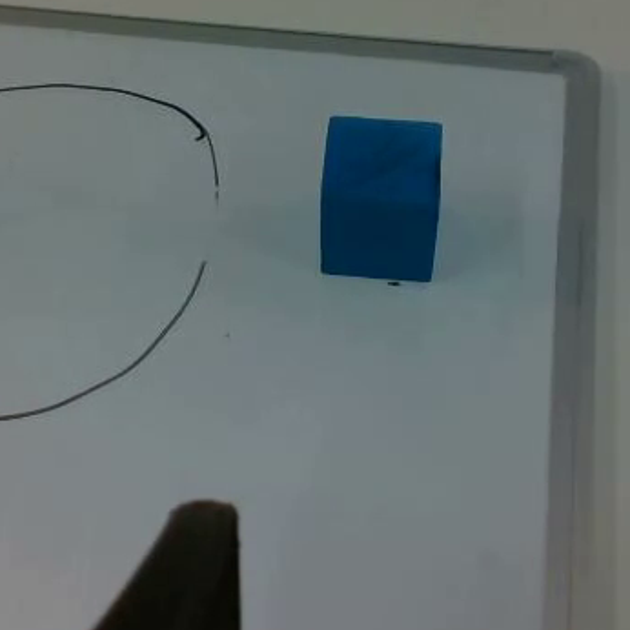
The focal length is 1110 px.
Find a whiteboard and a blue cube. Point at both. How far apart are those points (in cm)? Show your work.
Whiteboard: pixel (381, 426), depth ≈ 43.3 cm
Blue cube: pixel (381, 172), depth ≈ 45.3 cm
Difference across the image ≈ 10.2 cm
Depth difference = 45.3 - 43.3 = 2.0 cm
Total distance = √(difference across the image² + depth difference²) = √(10.2² + 2.0²) = 10.4 cm
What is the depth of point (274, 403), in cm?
44.2
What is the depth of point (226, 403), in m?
0.443
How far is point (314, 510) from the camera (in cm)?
41.0
